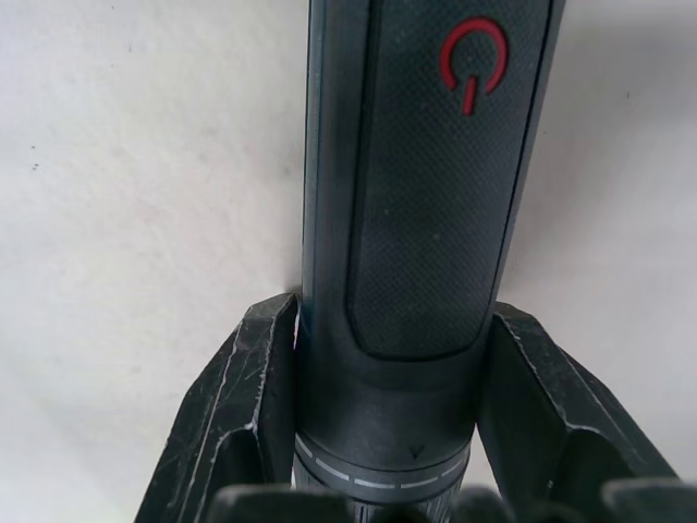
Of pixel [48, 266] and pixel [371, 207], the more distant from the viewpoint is pixel [48, 266].
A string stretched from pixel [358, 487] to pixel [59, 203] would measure 0.09 m.
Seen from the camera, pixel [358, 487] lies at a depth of 0.08 m.
